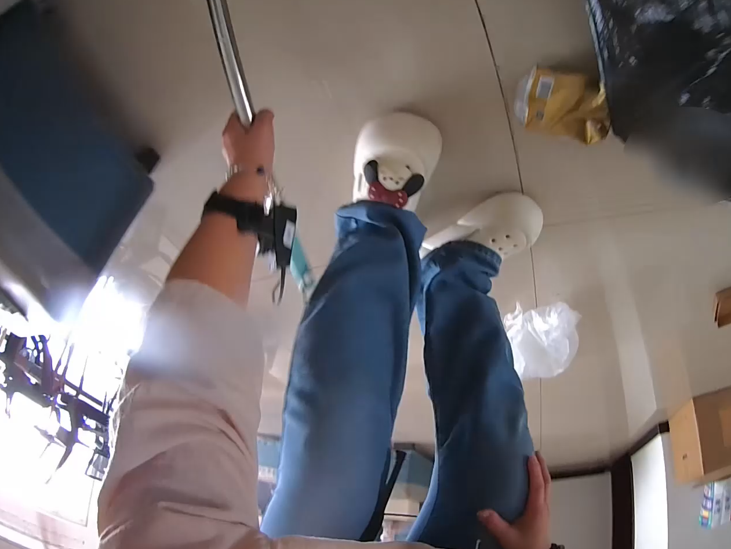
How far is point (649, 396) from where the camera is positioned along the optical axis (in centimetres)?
141.5

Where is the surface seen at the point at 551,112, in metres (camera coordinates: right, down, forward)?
(0.235, -0.215, 0.381)

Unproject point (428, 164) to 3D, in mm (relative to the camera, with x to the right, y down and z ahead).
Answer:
(86, -155, 476)

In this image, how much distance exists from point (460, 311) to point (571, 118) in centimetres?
31.5

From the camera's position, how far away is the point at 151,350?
0.653ft

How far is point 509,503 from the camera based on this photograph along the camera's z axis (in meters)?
0.313

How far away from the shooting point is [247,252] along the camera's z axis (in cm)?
32.0

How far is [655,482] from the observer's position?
1116 millimetres

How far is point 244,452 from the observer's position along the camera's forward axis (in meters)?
0.191

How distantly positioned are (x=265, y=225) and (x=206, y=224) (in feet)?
0.215

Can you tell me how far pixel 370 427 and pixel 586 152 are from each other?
0.460 metres

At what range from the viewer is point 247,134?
1.136 ft

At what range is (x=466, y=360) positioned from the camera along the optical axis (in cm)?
44.5

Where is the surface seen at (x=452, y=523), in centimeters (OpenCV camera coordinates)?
(9.7, 29.7, 33.8)

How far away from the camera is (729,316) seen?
532 mm
